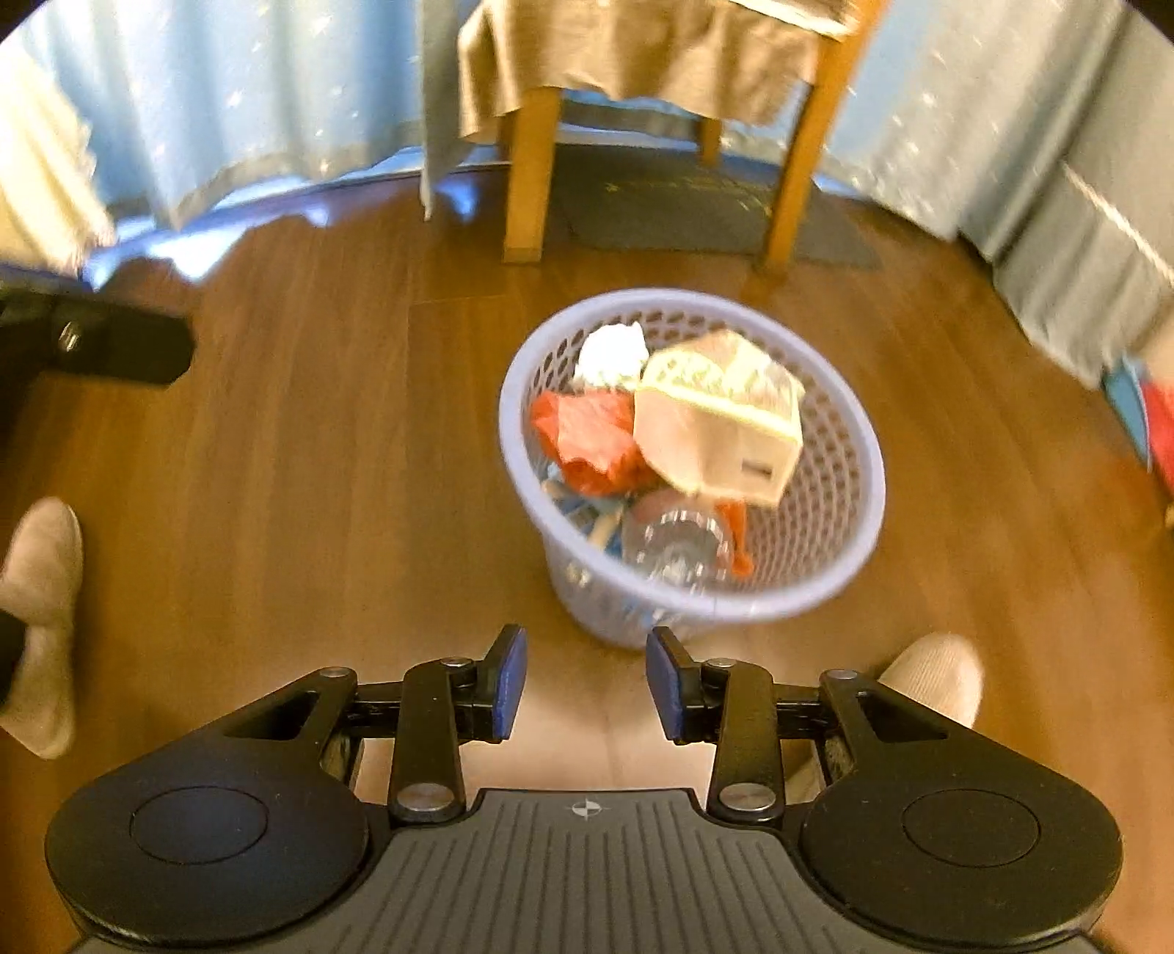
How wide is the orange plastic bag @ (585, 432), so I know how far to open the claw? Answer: roughly 2.4 in
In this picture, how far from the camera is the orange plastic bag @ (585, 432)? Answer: roughly 14.5 in
